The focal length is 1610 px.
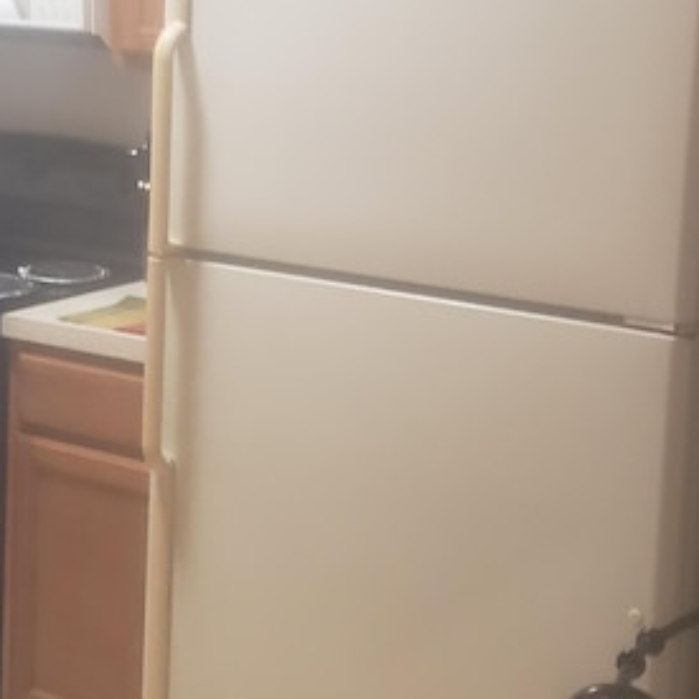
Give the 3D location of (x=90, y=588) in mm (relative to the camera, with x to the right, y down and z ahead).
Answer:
(-452, 413, 2833)

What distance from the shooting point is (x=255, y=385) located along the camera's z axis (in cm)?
234

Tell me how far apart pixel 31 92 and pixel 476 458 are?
1.67 metres

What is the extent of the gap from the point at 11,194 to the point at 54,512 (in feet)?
2.75

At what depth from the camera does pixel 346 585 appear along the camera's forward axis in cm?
232

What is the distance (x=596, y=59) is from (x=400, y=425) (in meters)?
0.57

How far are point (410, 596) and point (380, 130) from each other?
0.64 meters

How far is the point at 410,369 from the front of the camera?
221 cm

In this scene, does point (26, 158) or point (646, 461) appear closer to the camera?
point (646, 461)

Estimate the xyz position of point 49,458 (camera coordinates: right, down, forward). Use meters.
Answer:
(-0.52, 0.19, 2.82)

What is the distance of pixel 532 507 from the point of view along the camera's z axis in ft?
7.12

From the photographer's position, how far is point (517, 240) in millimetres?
2111

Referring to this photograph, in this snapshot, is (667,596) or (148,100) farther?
(148,100)

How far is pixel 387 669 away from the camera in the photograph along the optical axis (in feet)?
7.60

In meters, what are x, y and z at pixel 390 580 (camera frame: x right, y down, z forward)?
(0.06, 0.32, 2.29)

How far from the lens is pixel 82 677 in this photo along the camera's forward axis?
2869 mm

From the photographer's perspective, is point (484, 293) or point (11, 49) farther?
point (11, 49)

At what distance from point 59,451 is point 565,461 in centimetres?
103

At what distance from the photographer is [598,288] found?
2.08 m

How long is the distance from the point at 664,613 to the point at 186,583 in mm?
724

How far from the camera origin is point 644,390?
6.78 ft
